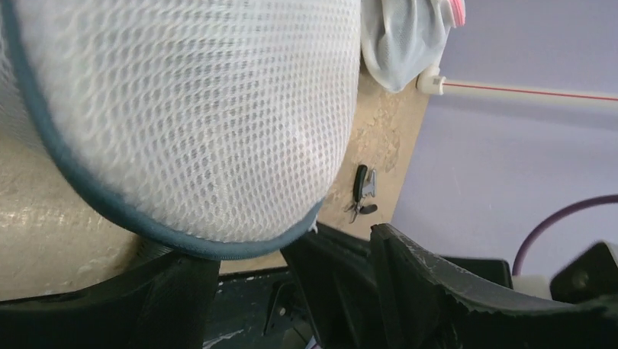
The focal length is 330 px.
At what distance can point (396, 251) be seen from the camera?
12.5 centimetres

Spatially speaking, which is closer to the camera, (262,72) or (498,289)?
(498,289)

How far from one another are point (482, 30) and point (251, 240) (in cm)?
76.1

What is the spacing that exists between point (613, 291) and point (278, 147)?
15.5 centimetres

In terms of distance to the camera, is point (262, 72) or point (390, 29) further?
point (390, 29)

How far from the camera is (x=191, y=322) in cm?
11.1

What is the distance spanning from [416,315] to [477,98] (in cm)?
68.2

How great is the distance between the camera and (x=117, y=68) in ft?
0.242

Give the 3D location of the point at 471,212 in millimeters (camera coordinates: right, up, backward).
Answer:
(324, -77, -640)

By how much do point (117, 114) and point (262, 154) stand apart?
0.048 metres

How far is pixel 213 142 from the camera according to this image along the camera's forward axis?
0.097 m

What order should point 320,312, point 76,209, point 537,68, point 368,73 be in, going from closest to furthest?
point 320,312
point 76,209
point 368,73
point 537,68

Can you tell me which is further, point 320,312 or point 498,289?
point 320,312

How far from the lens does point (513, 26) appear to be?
2.133 ft

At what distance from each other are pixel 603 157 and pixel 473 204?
0.223m

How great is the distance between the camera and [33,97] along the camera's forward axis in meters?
0.066

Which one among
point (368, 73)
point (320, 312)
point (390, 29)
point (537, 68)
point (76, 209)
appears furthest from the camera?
point (537, 68)

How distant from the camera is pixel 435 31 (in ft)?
1.173

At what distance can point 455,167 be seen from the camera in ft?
2.197

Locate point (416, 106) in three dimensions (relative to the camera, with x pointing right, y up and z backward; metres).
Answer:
(0.210, 0.133, -0.634)

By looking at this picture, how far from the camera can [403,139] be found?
2.041 ft

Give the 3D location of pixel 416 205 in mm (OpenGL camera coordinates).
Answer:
(231, -67, -700)
